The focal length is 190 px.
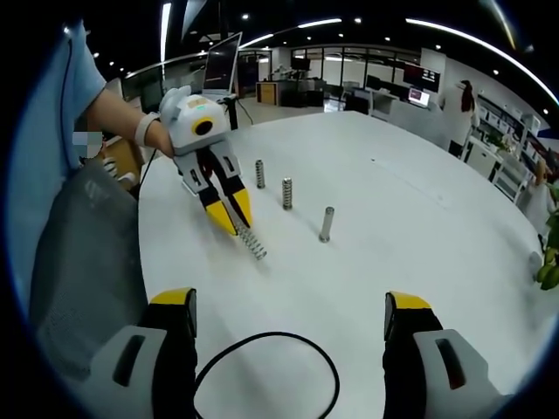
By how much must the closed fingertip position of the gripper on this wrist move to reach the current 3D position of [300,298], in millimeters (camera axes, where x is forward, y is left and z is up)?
(77, -13, -39)

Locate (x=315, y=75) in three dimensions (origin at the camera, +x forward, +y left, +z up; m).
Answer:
(4.698, -0.925, 4.443)

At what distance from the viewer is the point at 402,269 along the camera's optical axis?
22.3 cm

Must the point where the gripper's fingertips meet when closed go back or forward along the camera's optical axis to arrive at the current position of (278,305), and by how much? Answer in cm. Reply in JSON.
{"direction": "forward", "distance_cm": 7.1}

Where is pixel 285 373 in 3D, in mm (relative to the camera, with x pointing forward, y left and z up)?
(137, 2, -162)

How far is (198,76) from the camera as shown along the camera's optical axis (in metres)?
4.095

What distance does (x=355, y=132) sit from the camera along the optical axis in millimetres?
650

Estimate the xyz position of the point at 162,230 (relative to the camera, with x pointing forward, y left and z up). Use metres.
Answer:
(0.280, 0.226, -0.030)

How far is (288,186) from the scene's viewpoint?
28.3cm

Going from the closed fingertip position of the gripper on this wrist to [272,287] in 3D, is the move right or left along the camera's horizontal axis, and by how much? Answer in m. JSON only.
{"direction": "left", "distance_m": 0.022}

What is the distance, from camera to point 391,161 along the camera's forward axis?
0.476 m

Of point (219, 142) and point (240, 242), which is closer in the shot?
point (219, 142)

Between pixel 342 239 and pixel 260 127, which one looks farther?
pixel 260 127

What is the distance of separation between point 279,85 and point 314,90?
40.06 inches

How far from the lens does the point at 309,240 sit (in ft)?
0.878

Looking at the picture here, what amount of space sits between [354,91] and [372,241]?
5.101 meters

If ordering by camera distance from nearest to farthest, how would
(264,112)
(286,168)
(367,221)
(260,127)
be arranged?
(367,221) < (286,168) < (260,127) < (264,112)

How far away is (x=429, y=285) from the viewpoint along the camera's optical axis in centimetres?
19.8

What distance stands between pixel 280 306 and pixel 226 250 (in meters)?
0.112

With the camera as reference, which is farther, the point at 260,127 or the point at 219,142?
the point at 260,127

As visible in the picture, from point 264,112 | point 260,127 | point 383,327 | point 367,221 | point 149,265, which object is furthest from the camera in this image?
point 264,112

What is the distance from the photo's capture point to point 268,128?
655 mm

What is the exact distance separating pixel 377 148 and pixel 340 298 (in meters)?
0.523

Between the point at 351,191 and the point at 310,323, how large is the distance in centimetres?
26.5

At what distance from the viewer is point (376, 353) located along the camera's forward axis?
14.4 cm

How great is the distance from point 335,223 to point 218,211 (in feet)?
0.591

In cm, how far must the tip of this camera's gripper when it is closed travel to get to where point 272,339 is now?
8.6
